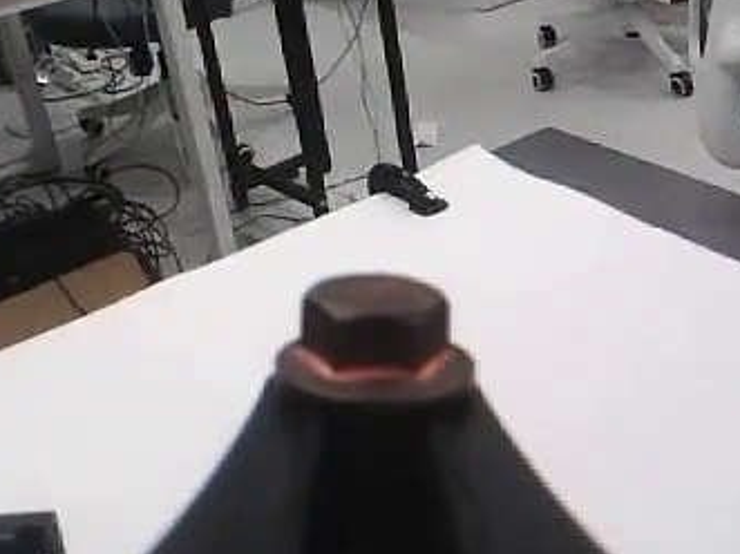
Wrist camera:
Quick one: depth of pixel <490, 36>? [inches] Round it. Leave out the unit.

130

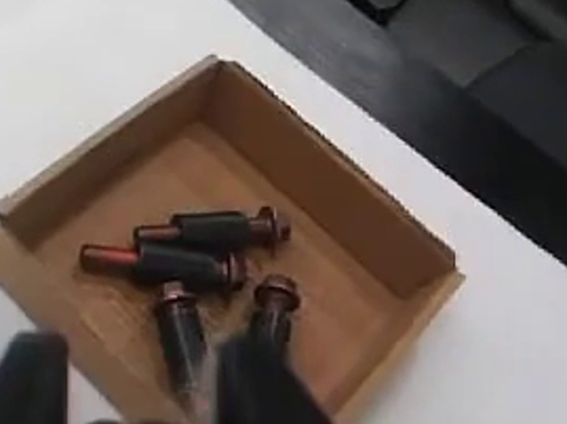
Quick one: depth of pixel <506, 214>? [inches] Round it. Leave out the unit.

23

